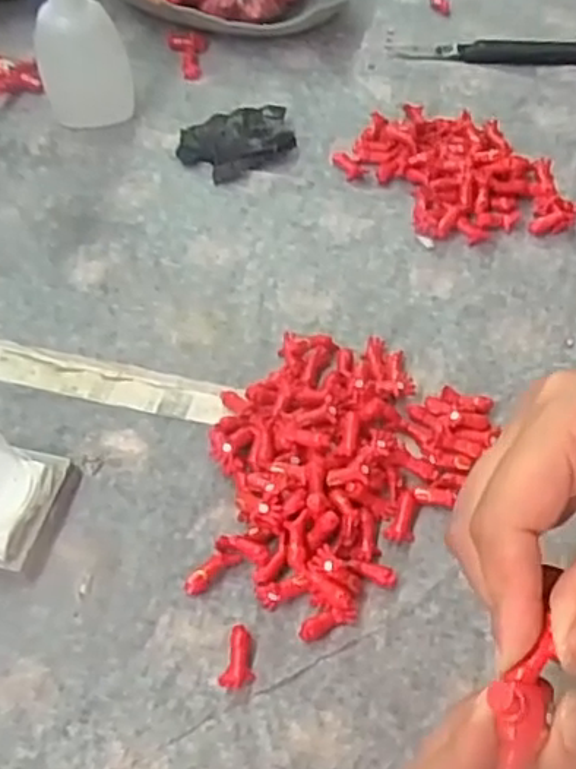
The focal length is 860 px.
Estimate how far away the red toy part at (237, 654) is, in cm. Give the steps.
Endpoints: (244, 625), (226, 692)
True size ≈ 2.5 cm
Size in pixels = √((244 - 226)² + (692 - 625)²) = 69 px
Distance = focal length · true size / size in pixels = 860 · 2.5 / 69 = 31.2 cm
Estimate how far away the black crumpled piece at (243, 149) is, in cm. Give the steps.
Endpoints: (178, 161), (286, 117)
True size ≈ 6.2 cm
Size in pixels = √((286 - 178)² + (161 - 117)²) = 117 px
Distance = focal length · true size / size in pixels = 860 · 6.2 / 117 = 45.6 cm
